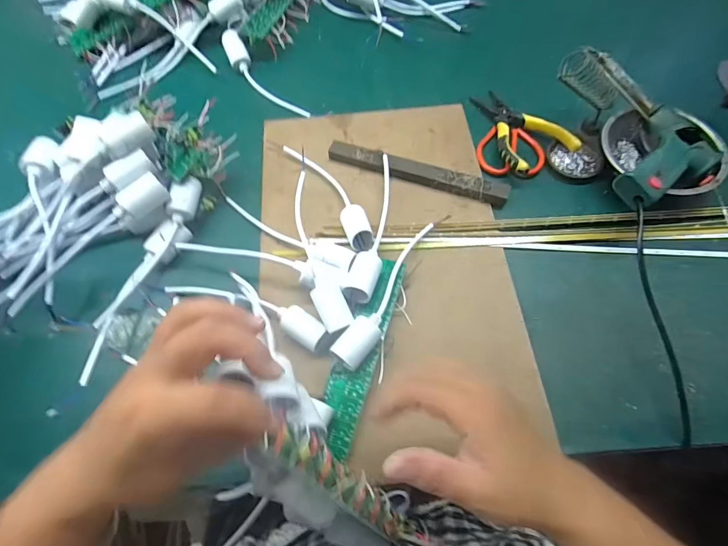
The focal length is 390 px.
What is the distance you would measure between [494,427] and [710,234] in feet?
1.242

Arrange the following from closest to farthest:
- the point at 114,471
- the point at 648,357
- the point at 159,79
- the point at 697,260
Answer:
the point at 114,471 < the point at 648,357 < the point at 697,260 < the point at 159,79

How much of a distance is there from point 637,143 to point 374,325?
13.56 inches

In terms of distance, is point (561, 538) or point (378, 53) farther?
point (378, 53)

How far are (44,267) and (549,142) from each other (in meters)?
0.566

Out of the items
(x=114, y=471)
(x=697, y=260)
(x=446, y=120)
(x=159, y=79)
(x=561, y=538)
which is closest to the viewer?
(x=114, y=471)

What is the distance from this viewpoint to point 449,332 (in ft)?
1.244

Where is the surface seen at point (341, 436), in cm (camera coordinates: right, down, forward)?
(-1.9, 13.8, 33.0)

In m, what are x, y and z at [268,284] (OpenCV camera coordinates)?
(-0.101, 0.012, 0.415)

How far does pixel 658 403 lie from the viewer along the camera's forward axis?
343mm

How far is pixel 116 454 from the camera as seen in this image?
0.185 metres

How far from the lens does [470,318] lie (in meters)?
0.381

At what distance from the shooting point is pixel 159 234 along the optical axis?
1.364 ft

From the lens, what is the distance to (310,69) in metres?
0.558

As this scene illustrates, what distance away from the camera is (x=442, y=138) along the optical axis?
49.2 centimetres

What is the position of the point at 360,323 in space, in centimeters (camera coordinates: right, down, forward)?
(-0.3, 4.6, 35.5)

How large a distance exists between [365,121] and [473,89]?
161 mm

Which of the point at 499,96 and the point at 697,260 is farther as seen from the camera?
the point at 499,96

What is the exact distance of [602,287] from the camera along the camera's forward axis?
1.281 ft

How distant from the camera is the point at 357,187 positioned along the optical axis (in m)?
0.463

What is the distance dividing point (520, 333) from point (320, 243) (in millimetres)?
221

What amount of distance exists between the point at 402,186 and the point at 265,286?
0.193 metres

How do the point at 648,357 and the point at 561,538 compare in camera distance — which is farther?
the point at 648,357
